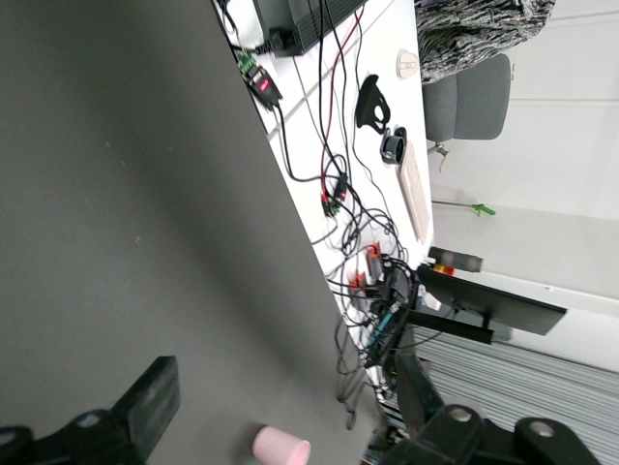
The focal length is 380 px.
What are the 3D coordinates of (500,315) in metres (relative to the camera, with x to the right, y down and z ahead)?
(0.489, 0.205, 0.970)

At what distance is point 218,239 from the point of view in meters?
0.52

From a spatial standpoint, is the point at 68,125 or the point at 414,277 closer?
the point at 68,125

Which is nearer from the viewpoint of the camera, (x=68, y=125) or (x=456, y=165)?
(x=68, y=125)

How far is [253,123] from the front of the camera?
54.1 cm

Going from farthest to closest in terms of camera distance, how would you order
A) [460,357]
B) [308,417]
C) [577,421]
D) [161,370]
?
1. [460,357]
2. [577,421]
3. [308,417]
4. [161,370]

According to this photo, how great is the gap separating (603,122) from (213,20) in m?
2.21

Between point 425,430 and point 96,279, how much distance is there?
15.01 inches

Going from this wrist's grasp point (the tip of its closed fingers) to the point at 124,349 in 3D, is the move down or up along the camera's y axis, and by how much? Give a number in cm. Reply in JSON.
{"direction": "down", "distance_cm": 6.7}

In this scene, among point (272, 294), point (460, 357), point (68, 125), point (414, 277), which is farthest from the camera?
point (460, 357)

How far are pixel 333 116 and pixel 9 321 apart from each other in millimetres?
596

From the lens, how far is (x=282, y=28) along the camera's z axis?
51.1cm

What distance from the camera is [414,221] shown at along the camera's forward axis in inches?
50.60

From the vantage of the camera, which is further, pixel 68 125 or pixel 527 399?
pixel 527 399

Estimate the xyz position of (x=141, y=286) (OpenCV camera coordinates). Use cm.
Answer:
(-19.8, 5.8, 43.2)

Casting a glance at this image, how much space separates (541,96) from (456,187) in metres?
0.78

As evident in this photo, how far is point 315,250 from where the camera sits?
30.11 inches

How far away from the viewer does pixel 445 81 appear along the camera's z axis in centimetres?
184.6

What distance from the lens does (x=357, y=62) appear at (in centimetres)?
77.4

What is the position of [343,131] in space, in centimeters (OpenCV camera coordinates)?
(6.4, -21.8, 77.7)

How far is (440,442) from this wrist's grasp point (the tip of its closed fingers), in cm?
8.6

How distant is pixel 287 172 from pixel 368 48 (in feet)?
1.25

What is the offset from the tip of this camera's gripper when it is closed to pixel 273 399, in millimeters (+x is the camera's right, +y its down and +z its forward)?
(-65, 250, 551)

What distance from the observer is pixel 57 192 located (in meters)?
0.34

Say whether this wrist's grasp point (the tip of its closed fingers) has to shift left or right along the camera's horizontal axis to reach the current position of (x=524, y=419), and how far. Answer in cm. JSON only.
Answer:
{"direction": "right", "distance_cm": 6.9}

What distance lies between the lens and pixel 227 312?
564mm

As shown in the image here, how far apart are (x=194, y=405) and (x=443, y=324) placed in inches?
29.89
